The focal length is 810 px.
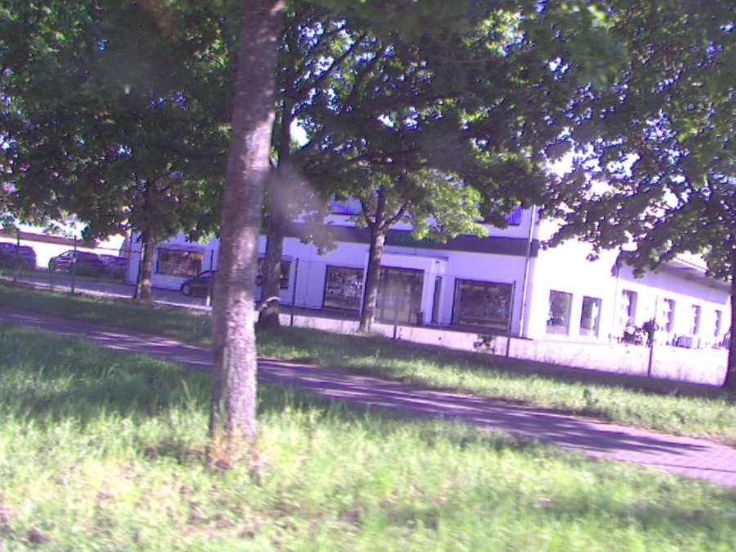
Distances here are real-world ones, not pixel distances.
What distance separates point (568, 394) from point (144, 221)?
55.5ft

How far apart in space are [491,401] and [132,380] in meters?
4.43

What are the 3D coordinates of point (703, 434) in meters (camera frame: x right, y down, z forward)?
(3.95, 1.79, 9.01)

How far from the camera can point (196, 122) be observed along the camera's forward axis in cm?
1935

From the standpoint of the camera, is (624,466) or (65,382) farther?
(65,382)

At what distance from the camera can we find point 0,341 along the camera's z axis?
1181cm

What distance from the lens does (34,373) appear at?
9.65 metres

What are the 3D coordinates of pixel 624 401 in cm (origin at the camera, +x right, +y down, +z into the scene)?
(376, 177, 1140)

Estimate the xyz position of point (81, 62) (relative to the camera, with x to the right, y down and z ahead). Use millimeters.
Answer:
(-5141, -3726, 15986)

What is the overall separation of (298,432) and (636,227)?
10.8 m

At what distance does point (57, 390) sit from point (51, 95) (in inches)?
337

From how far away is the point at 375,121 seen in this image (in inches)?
610

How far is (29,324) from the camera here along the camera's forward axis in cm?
1547

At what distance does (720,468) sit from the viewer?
24.0 ft

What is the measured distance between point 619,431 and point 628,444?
90 cm

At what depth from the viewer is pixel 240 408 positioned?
572cm

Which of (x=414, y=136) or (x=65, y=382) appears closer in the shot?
(x=65, y=382)

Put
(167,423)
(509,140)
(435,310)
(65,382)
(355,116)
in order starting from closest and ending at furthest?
(167,423), (65,382), (509,140), (355,116), (435,310)

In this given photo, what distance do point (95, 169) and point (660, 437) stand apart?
19510 millimetres

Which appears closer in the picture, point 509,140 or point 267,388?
point 267,388

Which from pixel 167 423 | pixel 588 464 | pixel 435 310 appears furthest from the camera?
pixel 435 310

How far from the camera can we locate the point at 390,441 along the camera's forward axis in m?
6.79

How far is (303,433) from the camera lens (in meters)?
7.02
